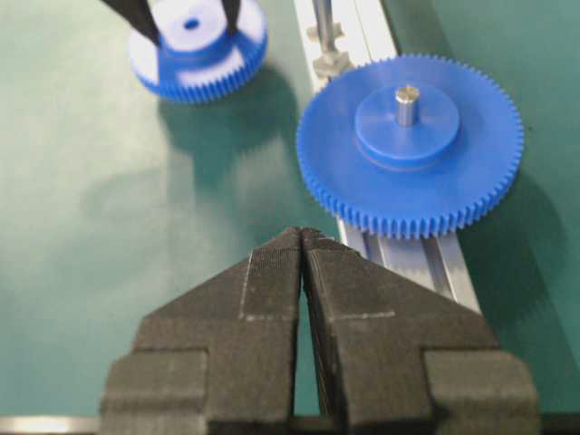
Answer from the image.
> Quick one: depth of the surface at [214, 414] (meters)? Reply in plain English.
The depth of the surface at [214, 414] is 0.08 m.
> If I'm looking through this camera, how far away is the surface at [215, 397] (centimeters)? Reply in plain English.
In camera coordinates, the surface at [215, 397] has a depth of 8 cm.
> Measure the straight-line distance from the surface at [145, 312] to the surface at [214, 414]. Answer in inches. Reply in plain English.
Measured in 3D, the distance from the surface at [145, 312] to the surface at [214, 414] is 11 in.
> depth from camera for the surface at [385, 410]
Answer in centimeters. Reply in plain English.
The distance from the camera to the surface at [385, 410] is 8 cm.
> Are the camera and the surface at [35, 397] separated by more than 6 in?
yes
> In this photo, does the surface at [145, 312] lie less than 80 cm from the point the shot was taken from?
yes
